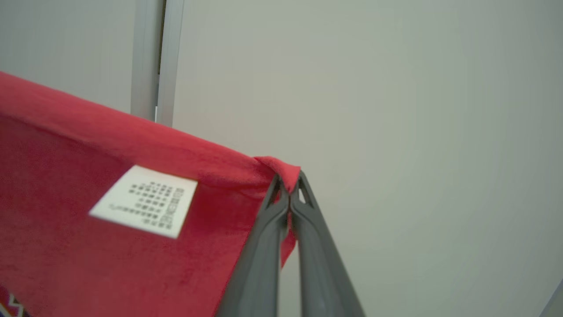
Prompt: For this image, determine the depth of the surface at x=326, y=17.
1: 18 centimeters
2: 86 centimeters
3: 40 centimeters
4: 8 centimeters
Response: 3: 40 centimeters

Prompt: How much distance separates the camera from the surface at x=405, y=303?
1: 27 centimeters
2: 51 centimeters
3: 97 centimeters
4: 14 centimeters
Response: 2: 51 centimeters

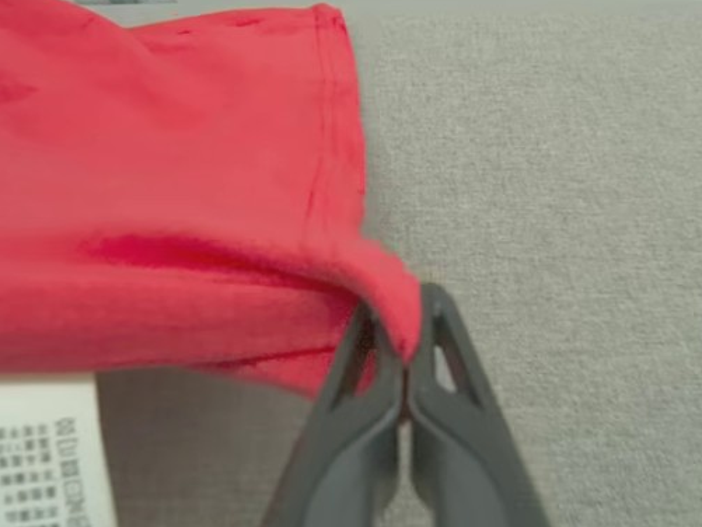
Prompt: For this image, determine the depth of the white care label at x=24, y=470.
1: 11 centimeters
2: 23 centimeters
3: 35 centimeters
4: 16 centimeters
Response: 1: 11 centimeters

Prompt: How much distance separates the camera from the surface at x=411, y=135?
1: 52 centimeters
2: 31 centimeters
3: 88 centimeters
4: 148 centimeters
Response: 2: 31 centimeters

